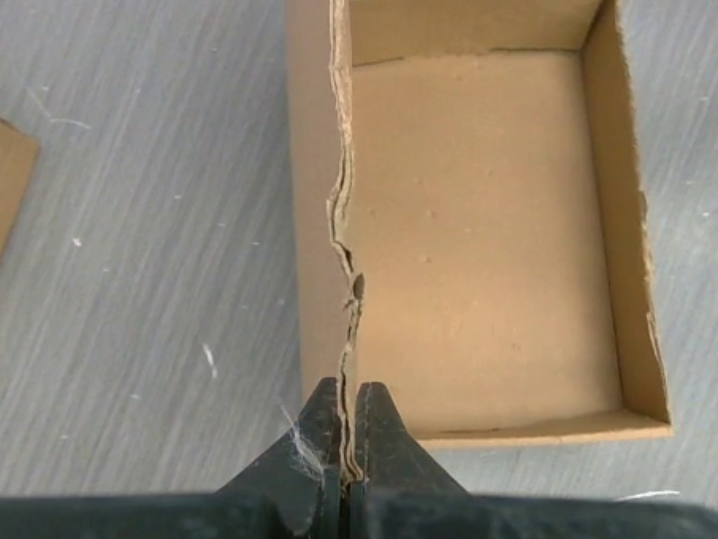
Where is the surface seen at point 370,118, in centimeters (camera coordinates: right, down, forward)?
(0.7, -9.9, 41.7)

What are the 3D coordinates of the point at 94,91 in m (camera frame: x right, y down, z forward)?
(-0.183, -0.123, 0.435)

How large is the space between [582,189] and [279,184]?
0.645 ft

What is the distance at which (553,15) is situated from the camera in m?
0.385

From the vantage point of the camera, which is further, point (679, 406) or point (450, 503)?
point (679, 406)

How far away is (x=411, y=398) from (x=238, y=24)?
27.8 centimetres

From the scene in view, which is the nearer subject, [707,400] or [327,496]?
[327,496]

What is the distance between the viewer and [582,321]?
38.4 centimetres

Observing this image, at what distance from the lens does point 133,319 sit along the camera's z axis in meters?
0.413

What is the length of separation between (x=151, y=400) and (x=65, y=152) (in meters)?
0.180

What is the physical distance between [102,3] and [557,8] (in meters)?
0.305

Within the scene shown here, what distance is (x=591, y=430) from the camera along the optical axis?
0.339 metres

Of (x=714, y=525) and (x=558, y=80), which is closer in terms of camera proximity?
(x=714, y=525)

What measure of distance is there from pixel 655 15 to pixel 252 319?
33.5 centimetres

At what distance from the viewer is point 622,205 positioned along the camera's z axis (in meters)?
0.374

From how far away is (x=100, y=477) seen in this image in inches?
15.75

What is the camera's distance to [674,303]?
40.0 centimetres

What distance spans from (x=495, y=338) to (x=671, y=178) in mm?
159

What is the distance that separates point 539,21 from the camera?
1.277 feet

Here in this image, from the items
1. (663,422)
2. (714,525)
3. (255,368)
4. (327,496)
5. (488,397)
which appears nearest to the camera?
(714,525)

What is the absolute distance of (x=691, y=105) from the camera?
41.6 cm

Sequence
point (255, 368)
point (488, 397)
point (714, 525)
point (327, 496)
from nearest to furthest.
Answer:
point (714, 525) < point (327, 496) < point (488, 397) < point (255, 368)

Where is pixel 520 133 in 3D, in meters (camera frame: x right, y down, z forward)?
(0.105, -0.087, 0.412)
